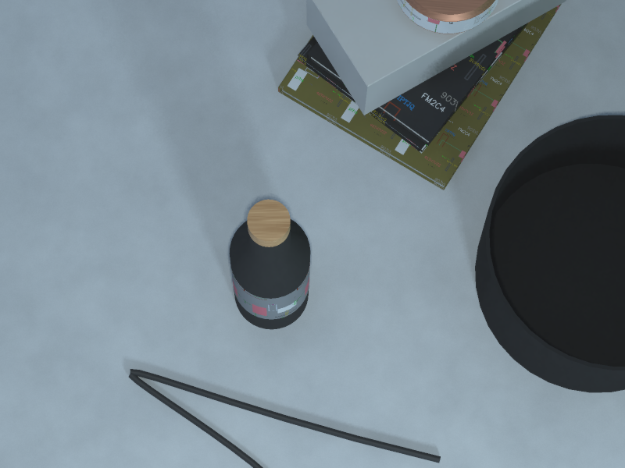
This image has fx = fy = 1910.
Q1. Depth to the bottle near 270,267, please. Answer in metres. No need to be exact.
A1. about 1.4 meters

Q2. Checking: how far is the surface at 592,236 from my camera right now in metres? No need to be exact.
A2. about 1.6 meters

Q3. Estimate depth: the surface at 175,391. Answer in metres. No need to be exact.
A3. about 1.5 meters

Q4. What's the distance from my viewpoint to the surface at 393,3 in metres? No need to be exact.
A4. about 1.5 meters

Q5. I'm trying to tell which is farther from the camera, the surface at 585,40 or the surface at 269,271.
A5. the surface at 585,40

